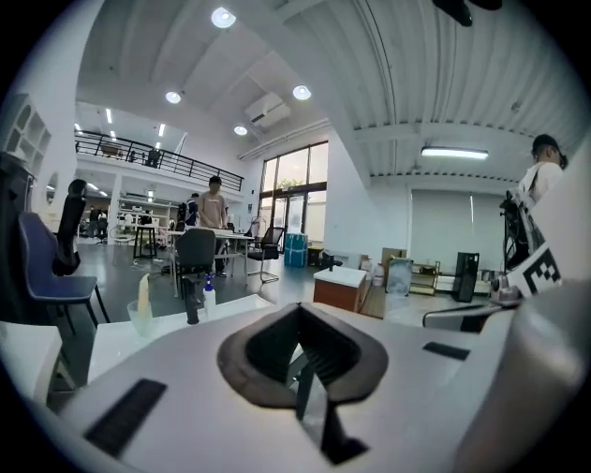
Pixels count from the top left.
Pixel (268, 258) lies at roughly two hundred twenty-seven centimetres from the camera.
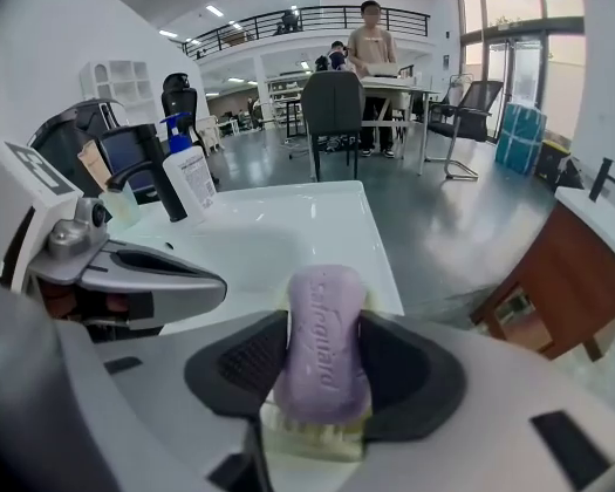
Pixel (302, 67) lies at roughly three hundred sixty-one centimetres from the camera.
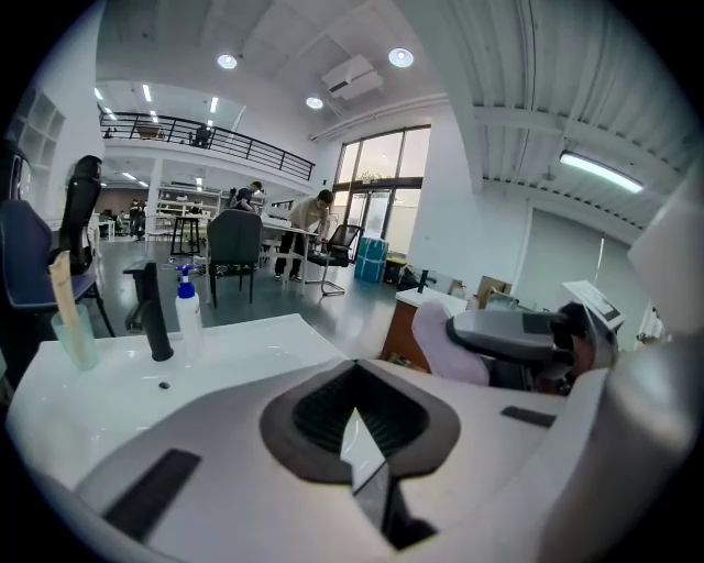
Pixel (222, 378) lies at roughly twenty-one centimetres from the camera.
